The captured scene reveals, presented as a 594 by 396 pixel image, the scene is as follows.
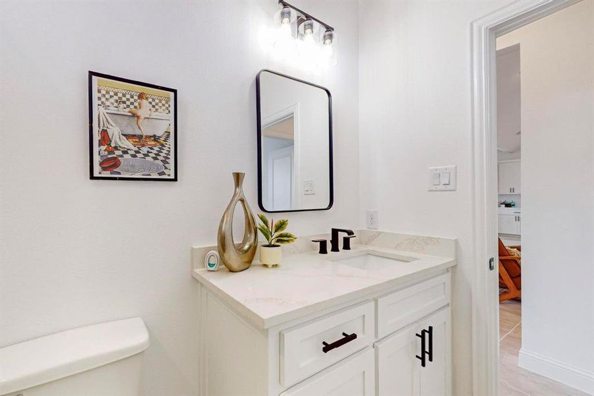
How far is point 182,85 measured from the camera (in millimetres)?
1154

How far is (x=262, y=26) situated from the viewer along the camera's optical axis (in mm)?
1378

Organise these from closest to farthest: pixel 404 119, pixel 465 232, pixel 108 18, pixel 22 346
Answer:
pixel 22 346 → pixel 108 18 → pixel 465 232 → pixel 404 119

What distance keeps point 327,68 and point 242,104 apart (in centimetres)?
62

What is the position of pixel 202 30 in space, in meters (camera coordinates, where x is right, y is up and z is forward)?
(-0.40, 0.71, 1.21)

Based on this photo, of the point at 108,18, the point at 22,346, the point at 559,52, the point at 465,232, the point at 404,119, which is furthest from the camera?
the point at 559,52

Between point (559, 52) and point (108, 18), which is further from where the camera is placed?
point (559, 52)

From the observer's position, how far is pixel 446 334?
131 cm

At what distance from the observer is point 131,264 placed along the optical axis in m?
1.03

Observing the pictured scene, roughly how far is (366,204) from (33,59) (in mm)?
1590

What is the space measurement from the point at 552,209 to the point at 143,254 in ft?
7.84

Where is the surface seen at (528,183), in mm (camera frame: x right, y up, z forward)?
(1612, 99, 1973)

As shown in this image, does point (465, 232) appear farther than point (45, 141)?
Yes

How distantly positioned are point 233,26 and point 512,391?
2568 mm

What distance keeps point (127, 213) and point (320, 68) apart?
123cm

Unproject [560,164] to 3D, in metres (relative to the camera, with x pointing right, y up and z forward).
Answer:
(1.70, 0.21, 1.83)

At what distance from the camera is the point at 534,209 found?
76.3 inches

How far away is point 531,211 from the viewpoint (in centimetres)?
195

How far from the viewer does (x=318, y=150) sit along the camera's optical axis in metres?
1.57

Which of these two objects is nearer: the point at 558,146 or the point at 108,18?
the point at 108,18

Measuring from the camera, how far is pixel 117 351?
2.71 feet

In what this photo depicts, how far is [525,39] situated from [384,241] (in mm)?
1826

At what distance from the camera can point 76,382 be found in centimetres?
77
